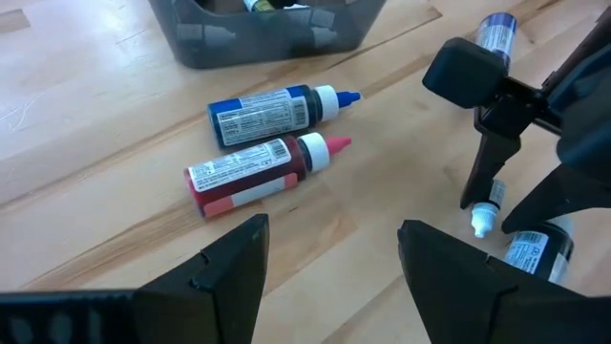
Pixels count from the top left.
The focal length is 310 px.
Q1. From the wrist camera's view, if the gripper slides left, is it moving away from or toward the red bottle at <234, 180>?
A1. toward

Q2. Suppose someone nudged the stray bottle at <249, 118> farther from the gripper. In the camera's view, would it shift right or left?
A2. left

